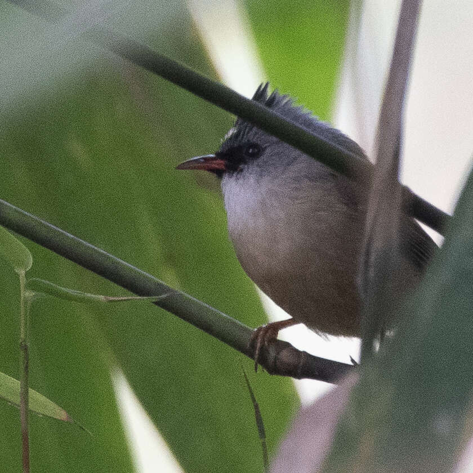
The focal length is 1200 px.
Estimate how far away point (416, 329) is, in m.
0.15
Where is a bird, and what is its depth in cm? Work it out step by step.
Pixel: (302, 222)
Endpoints: (241, 118), (360, 335)
Span in the image = √((360 − 241)² + (335 − 118)²) = 247 px
Real span ≈ 6.0 cm
Depth = focal length × real span ÷ span in the image = 1200 × 6.0 ÷ 247 = 29.1 cm
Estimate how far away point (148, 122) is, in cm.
26.2
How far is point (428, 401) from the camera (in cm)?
14.5
